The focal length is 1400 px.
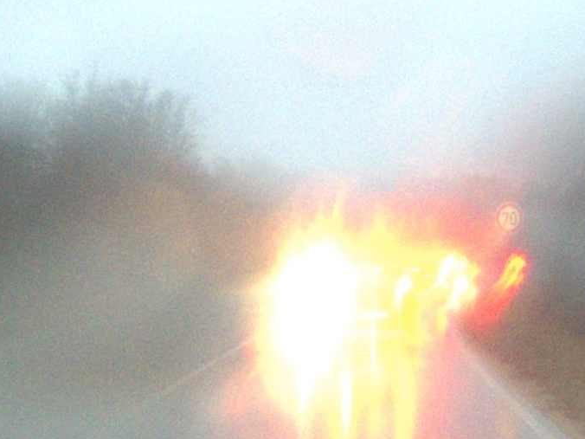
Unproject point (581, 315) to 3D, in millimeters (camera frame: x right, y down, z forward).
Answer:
(8505, 2699, 40562)

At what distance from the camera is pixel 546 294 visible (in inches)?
1326

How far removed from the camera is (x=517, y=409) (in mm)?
33754

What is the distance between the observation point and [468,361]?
111 ft

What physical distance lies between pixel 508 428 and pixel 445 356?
7.48 ft

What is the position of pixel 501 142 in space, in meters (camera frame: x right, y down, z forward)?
(5.12, -1.79, 33.94)

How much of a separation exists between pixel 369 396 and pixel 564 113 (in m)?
10.7

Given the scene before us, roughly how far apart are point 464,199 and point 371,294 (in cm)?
872

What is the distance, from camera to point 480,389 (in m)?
33.9

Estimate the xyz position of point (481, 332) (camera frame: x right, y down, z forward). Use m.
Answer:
(4.63, 2.62, 33.90)

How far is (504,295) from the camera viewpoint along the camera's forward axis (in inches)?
1336

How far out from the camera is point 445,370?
34.0m

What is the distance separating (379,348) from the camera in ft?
85.4

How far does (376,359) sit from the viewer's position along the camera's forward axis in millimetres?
26001

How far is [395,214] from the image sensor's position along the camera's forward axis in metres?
34.1
